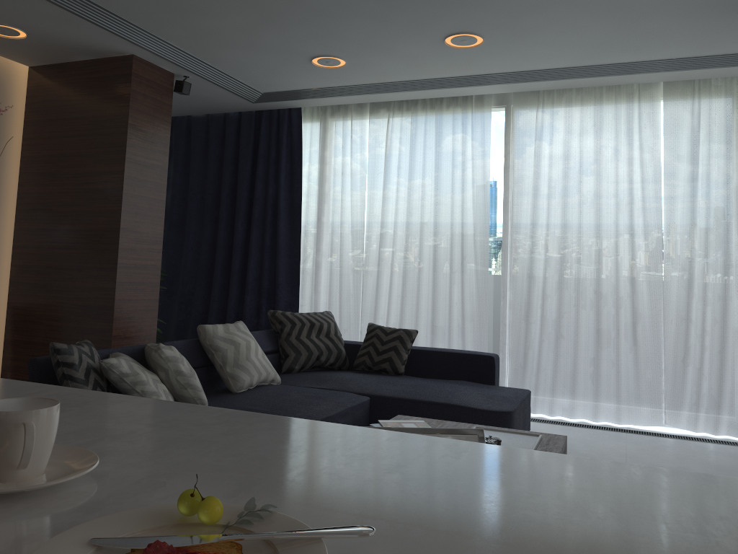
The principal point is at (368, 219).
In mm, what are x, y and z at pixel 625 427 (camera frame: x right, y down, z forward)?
(1875, 1512, 4647)

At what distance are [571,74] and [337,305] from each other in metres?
2.74

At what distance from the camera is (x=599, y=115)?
4.91 metres

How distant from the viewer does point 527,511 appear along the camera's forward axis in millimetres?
699

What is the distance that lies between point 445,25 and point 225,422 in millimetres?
3268

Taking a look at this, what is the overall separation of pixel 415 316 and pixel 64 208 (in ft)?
9.43

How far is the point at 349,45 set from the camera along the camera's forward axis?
426 centimetres

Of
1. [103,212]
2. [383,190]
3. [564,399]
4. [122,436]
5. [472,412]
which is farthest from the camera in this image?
[383,190]

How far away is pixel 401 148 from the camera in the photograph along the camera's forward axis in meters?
5.59

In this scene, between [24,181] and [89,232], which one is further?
[24,181]

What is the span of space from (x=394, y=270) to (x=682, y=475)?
15.3ft

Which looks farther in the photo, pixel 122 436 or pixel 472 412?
pixel 472 412

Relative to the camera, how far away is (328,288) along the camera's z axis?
18.8ft

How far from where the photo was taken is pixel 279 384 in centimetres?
402

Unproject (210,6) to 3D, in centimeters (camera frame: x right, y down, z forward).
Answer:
(-93, -125, 372)

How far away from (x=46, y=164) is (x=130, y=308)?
1.30m

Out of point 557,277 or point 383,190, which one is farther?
point 383,190

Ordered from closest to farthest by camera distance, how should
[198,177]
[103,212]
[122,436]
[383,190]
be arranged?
[122,436] < [103,212] < [383,190] < [198,177]

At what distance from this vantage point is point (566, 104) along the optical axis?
16.5 ft

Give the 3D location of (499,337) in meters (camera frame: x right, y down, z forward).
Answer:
(1.07, 0.97, 5.22)

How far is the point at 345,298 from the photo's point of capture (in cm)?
564

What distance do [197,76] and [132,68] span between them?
59 centimetres

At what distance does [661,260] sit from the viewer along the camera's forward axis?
4678 mm
